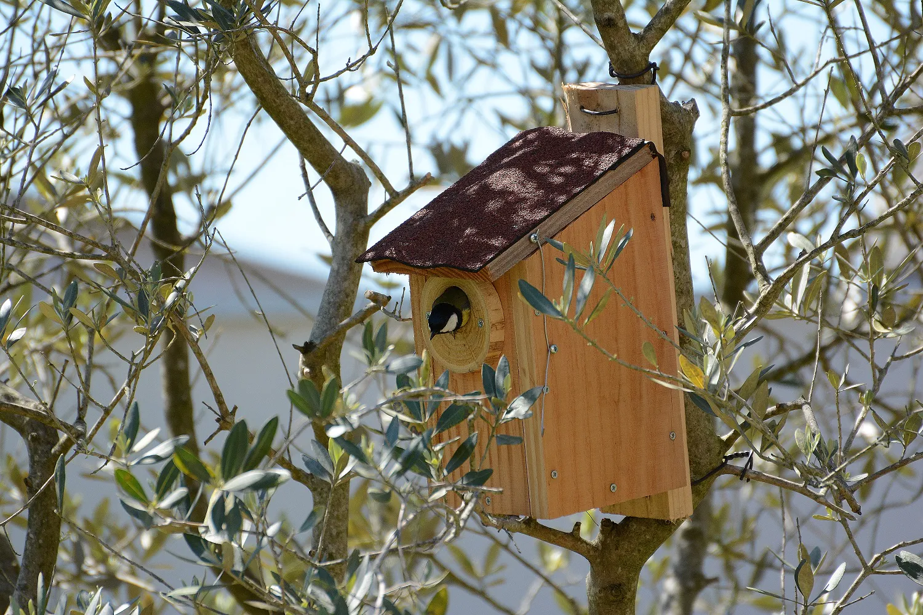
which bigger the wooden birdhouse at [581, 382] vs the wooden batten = wooden batten
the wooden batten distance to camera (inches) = 38.7
